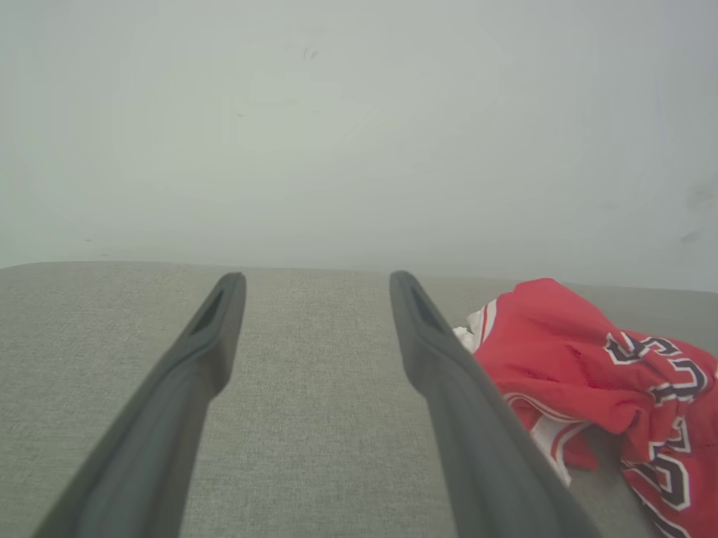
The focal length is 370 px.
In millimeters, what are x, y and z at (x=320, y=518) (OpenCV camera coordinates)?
(-21, 137, 201)

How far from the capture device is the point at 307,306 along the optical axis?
37.9 cm

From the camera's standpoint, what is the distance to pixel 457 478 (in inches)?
2.54

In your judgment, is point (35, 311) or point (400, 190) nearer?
point (35, 311)

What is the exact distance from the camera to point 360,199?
61.8 cm

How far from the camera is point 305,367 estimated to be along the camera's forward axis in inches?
11.68

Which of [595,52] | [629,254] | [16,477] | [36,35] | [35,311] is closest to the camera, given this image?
[16,477]

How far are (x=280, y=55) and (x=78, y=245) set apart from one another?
480 mm

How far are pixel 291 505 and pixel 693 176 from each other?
836mm

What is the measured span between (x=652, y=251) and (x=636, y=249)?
3.7cm

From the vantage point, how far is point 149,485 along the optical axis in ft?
0.175

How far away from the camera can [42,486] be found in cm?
18.9

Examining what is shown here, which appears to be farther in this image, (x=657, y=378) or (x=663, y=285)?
(x=663, y=285)

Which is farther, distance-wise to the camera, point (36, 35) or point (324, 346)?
point (36, 35)

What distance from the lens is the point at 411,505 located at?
21.4 centimetres

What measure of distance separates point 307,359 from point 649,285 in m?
0.784

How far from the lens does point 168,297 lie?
0.370 metres

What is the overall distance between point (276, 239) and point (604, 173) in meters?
0.578

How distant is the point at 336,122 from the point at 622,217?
21.62 inches

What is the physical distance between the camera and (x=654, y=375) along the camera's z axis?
21.1 centimetres

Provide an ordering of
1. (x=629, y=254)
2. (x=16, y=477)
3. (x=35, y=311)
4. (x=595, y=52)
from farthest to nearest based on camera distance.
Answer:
(x=629, y=254), (x=595, y=52), (x=35, y=311), (x=16, y=477)

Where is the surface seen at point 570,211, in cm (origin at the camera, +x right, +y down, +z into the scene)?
(37.4, -10.4, 67.1)

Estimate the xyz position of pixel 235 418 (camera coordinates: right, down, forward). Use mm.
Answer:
(-85, 102, 246)
